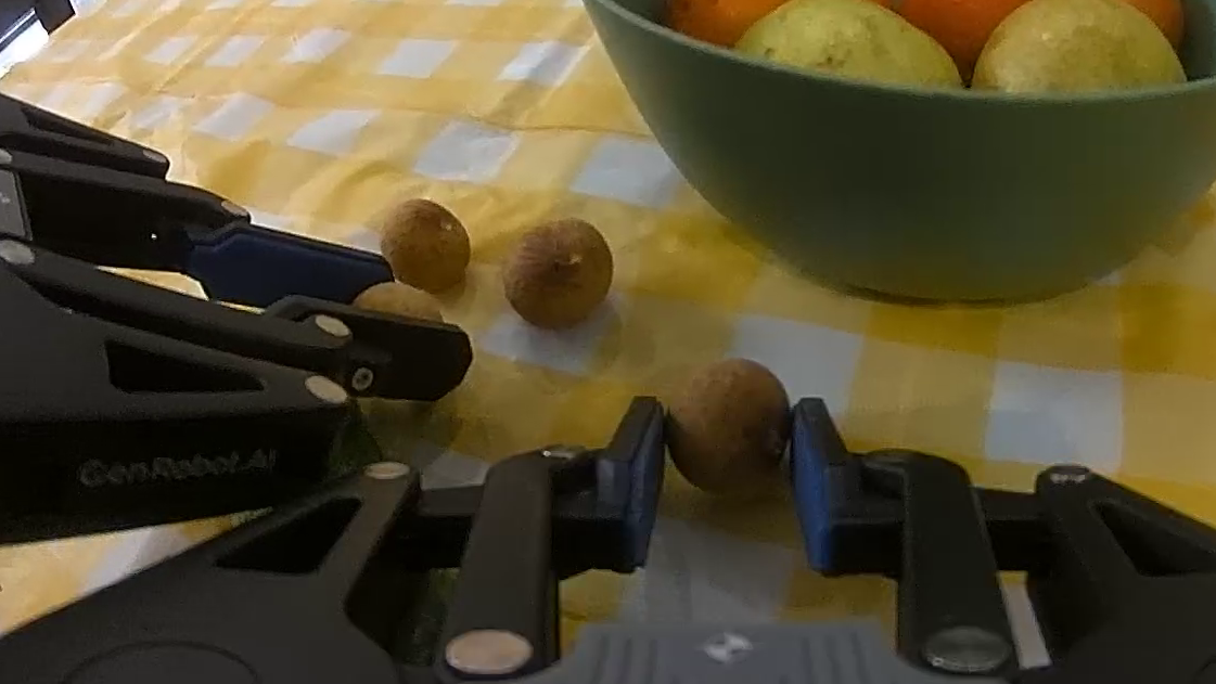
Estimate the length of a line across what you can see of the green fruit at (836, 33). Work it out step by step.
Actual span ≈ 4.5 cm
Endpoints: (764, 18), (951, 59)
Apparent span = √((951 - 764)² + (59 - 18)²) = 191 px
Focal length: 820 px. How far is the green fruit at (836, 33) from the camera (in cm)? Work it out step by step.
Depth = focal length × actual span / apparent span = 820 × 4.5 / 191 = 19.3 cm
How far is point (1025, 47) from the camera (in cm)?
17.8
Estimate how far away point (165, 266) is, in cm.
14.5
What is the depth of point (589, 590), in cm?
14.8
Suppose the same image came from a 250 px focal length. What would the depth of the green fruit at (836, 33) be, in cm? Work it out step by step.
Depth = focal length × actual span / apparent span = 250 × 4.5 / 191 = 5.9 cm
